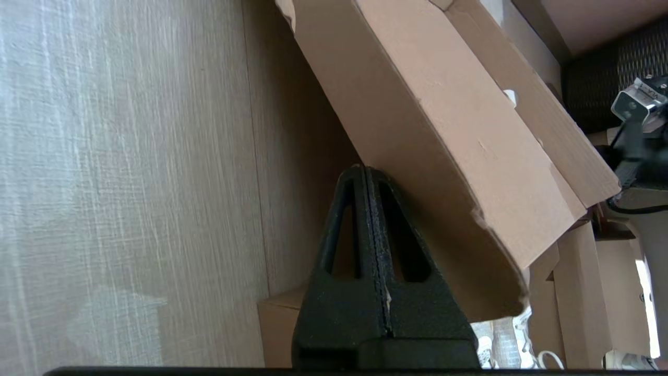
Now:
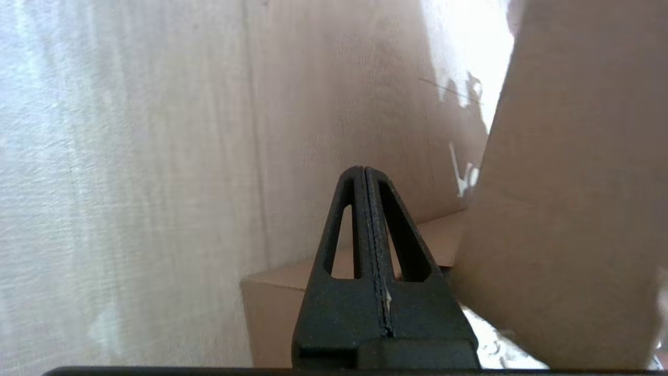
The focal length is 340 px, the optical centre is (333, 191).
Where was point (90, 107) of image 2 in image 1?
[107, 150]
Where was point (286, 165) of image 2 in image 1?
[285, 192]
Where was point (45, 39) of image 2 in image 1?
[69, 92]
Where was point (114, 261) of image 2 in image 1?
[128, 290]
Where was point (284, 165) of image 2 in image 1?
[283, 193]
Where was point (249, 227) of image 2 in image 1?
[251, 253]
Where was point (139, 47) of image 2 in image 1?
[150, 92]
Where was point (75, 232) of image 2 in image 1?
[94, 265]
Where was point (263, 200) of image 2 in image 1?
[264, 227]
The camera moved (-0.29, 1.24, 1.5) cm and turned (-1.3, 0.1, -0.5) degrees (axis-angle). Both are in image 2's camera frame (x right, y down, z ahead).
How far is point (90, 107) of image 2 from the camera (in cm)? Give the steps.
Match in image 1: (107, 150)
Lens distortion: small
Without the rotation = (107, 150) rotated by (1.3, -0.1, 0.5) degrees = (106, 140)
Shift in y = 140 - 107 = 33 px
Pixels from centre = 140 - 191 = -51 px
Depth = (focal length · move down - pixels from centre · move ahead) / shift = (340 · 1.24 - (-51) · 1.5) / 33 = (421.6 - (-76.5)) / 33 = 498.1 / 33 = 15.1 cm
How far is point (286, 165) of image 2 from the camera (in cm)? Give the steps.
Match in image 1: (285, 192)
Lens distortion: small
Without the rotation = (285, 192) rotated by (1.3, -0.1, 0.5) degrees = (284, 184)
Shift in y = 184 - 165 = 19 px
Pixels from centre = 184 - 191 = -7 px
Depth = (focal length · move down - pixels from centre · move ahead) / shift = (340 · 1.24 - (-7) · 1.5) / 19 = (421.6 - (-10.5)) / 19 = 432.1 / 19 = 22.7 cm
